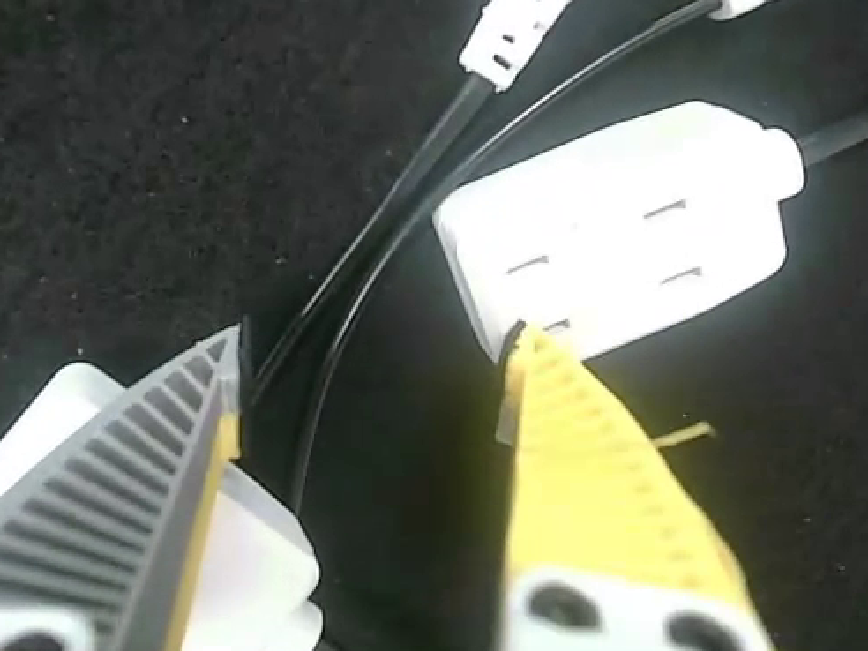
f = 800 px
Depth estimate for the white multi-slot outlet block located at (618, 230), please. I need it in cm.
11.5
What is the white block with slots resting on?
A dark, speckled surface.
For a 1.7 centimetres opening, is the white multi-slot outlet block located at (618, 230) narrow enough? (yes/no)
No
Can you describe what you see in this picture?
Two gripper fingers, one gray and one yellow, reach over a dark surface with white electrical outlet blocks and cords on it.
How much does the white multi-slot outlet block located at (618, 230) measure along its longest side (cm)?
5.6
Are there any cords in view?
Yes, there are.
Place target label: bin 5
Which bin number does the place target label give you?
The label gives bin 5.
